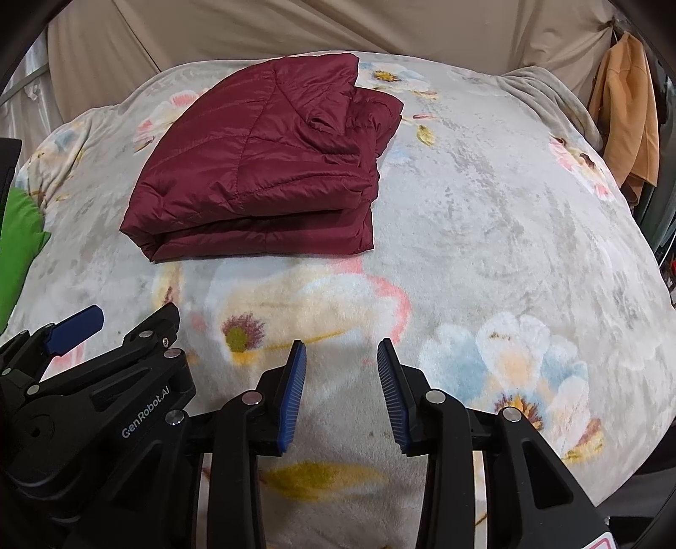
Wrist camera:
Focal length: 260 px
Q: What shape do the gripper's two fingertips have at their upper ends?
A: Tapered, wedge-like points
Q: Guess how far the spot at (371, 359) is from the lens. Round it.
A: About 17 centimeters.
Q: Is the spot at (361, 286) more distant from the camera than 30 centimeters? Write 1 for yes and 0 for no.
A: 0
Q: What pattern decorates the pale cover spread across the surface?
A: It has large, soft-coloured flowers on a mottled grey and white background.
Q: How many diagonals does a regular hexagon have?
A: A regular hexagon has nine diagonals.
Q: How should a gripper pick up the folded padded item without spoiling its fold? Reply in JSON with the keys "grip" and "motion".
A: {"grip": "pinch all the folded layers together, gently but firmly", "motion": "lift slowly and keep it level"}
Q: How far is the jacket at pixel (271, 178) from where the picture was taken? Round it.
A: About 16 centimeters.
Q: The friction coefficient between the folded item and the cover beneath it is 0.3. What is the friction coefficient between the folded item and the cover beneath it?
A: The friction coefficient between them is 0.3.
